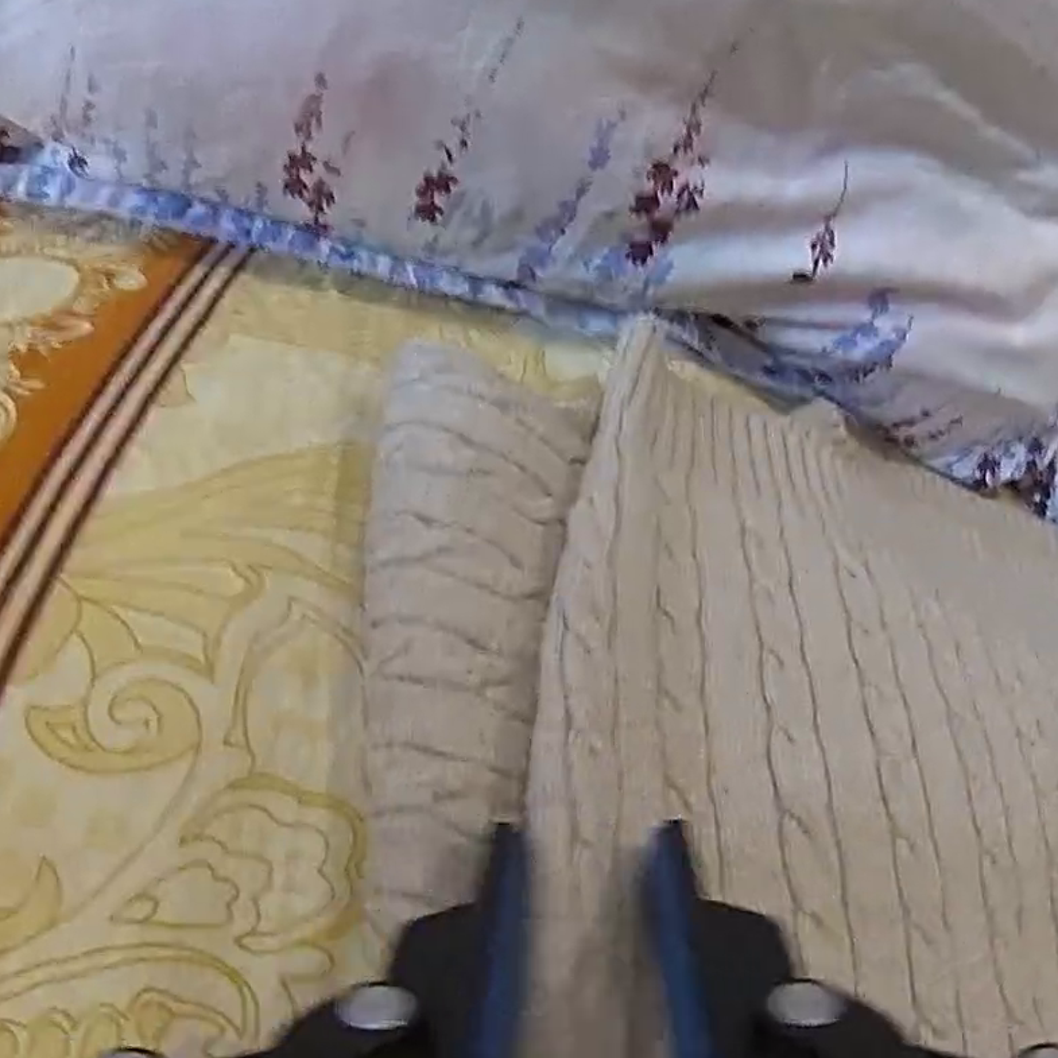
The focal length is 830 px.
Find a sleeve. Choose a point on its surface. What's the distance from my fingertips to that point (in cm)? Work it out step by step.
Where the fingertips would meet: at (591, 865), depth ≈ 13.1 cm
Sleeve: at (462, 524), depth ≈ 16.1 cm
Ahead = object depth - fingertip depth = 16.1 - 13.1 = 3.0 cm
Right of the fingertips ≈ -2.5 cm
Down from the fingertips ≈ -5.9 cm
Straight-line distance = √(ahead² + right² + down²) = √(3.0² + (-2.5)² + (-5.9)²) = 7.1 cm
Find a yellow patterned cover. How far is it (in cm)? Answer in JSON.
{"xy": [58, 646], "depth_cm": 13.0}
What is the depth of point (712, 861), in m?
0.142
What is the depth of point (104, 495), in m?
0.152
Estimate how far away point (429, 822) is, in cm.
12.6
